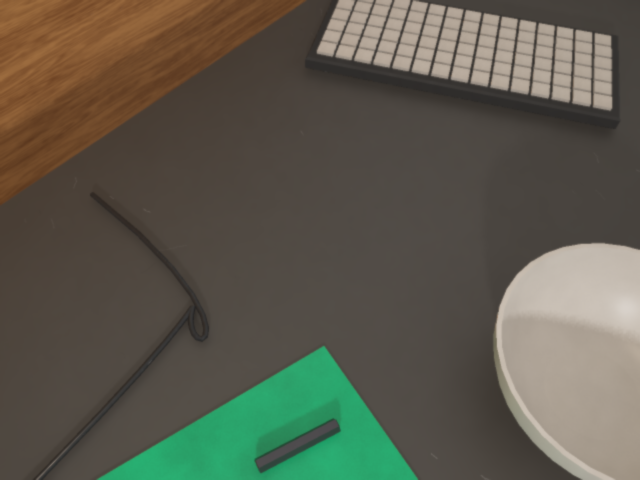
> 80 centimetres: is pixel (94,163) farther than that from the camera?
No
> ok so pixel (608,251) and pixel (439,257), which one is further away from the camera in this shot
Pixel (439,257)
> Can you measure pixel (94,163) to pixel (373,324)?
28.1 centimetres
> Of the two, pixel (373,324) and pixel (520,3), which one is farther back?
Pixel (520,3)
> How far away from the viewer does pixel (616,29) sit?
65.2 centimetres
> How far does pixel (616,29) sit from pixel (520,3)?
10.6 centimetres
